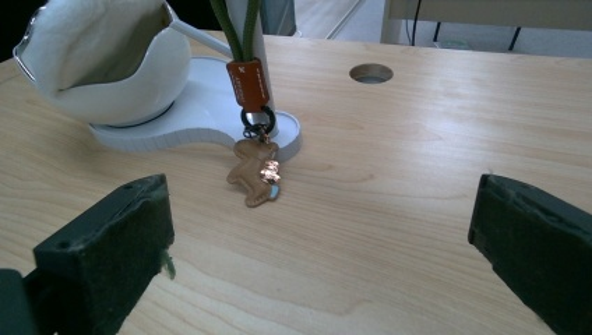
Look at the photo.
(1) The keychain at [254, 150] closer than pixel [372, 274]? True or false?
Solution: false
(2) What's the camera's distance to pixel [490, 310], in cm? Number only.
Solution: 15.9
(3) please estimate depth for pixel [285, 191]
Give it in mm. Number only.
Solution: 230
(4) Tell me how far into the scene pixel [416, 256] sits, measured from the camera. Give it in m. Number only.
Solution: 0.185
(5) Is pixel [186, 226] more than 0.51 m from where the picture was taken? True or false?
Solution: false
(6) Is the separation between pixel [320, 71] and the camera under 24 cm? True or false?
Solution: false
